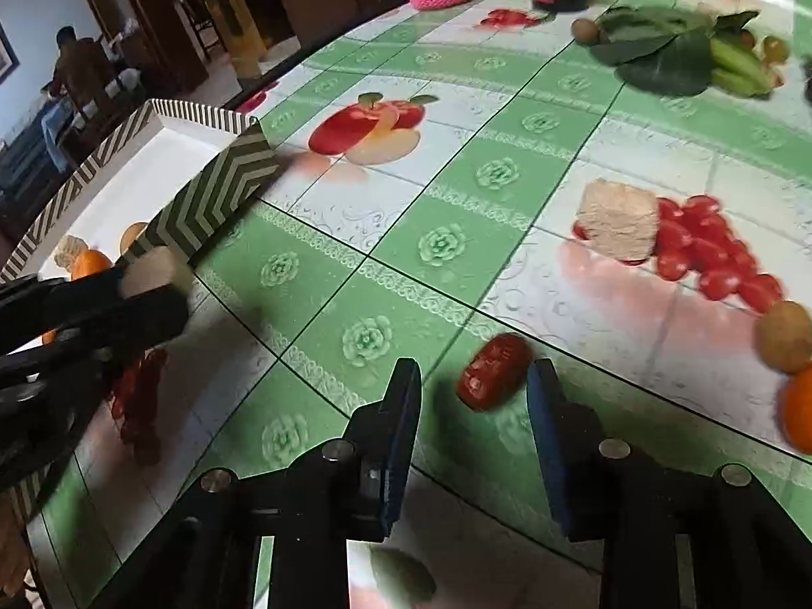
What is the depth value of the brown fruit? Answer in cm. Return JSON. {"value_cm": 10.6}
What is the depth value of the red date? Answer in cm. Return JSON. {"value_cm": 12.1}
Roughly how long would you say the red date is? Answer in cm. Return JSON. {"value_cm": 2.8}
